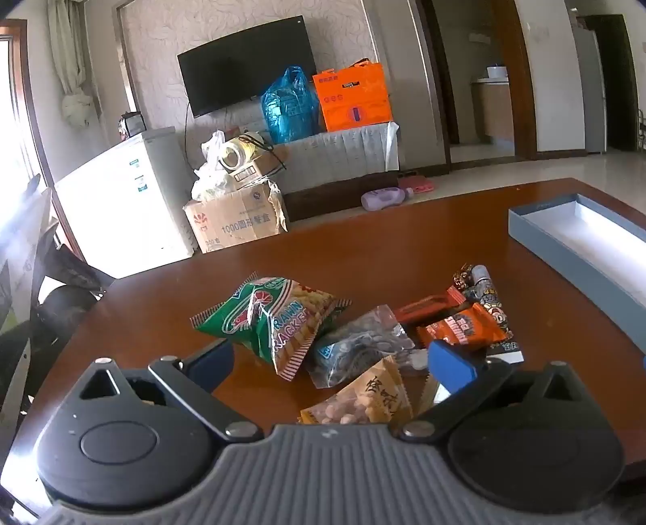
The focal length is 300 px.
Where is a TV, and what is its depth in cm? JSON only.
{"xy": [234, 68], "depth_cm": 167.5}
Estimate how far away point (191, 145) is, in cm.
196.9
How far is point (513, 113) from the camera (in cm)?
219.9
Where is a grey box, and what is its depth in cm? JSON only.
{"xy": [575, 223], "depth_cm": 37.0}
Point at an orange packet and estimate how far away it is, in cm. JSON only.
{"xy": [474, 328], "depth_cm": 25.5}
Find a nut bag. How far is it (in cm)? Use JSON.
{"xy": [277, 316], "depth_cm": 26.7}
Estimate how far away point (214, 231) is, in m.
1.52
